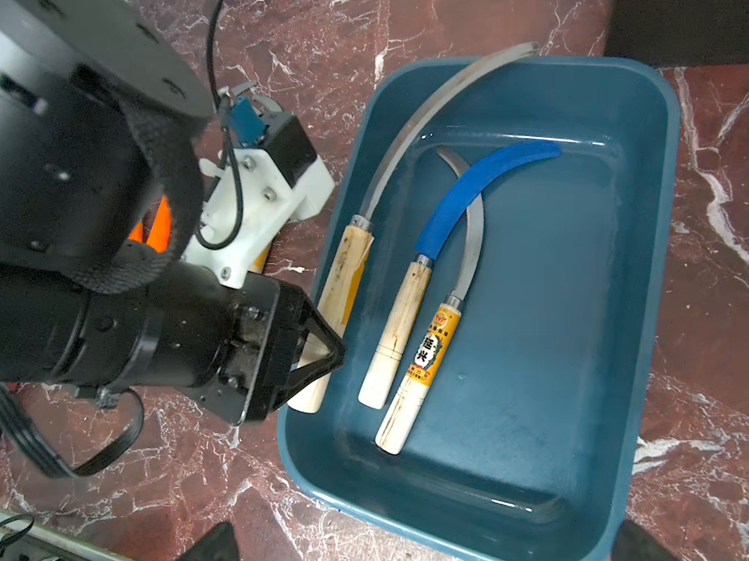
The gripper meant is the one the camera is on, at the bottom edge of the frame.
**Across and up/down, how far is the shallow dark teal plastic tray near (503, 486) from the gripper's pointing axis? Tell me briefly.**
The gripper should go 66 mm right and 158 mm down.

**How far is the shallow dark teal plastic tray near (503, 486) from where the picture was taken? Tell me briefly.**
Roughly 307 mm.

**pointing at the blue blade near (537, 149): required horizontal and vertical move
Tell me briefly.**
I'd say 106 mm right and 69 mm up.

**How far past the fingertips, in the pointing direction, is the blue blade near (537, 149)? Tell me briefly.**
Roughly 326 mm.

